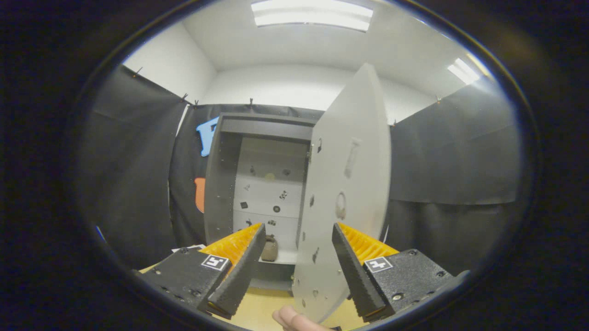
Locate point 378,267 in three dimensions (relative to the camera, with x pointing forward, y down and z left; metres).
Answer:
(0.061, 0.064, -0.047)

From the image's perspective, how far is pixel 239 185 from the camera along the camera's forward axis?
747 millimetres

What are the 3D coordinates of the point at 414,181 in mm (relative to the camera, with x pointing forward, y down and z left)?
(847, 84, -826)

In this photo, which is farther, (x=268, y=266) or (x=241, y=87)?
(x=241, y=87)

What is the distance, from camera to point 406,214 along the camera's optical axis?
34.64 inches

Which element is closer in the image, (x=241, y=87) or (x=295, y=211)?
(x=295, y=211)

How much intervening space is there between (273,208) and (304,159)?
1.114 ft

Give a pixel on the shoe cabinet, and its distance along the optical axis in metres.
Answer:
(257, 183), 0.761 metres

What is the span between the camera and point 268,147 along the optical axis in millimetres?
792

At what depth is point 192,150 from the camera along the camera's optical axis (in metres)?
0.973

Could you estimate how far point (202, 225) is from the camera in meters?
0.877

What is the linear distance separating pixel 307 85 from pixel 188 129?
4.083ft

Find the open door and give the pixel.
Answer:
(345, 193)

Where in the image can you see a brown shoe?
[269, 249]

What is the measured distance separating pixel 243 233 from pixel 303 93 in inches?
59.34

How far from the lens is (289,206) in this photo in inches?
29.90

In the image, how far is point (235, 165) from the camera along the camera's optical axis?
725mm

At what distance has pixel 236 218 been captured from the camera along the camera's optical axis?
28.46 inches

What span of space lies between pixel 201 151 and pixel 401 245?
69.52 inches

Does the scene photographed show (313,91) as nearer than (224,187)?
No
